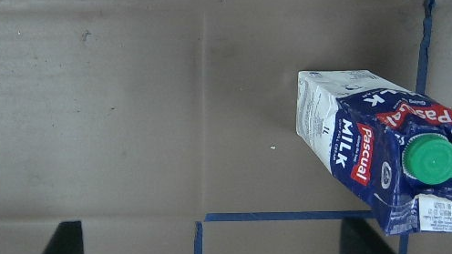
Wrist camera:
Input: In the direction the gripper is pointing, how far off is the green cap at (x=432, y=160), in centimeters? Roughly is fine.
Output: The green cap at (x=432, y=160): 11 cm.
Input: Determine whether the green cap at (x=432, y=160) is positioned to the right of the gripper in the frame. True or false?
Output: true
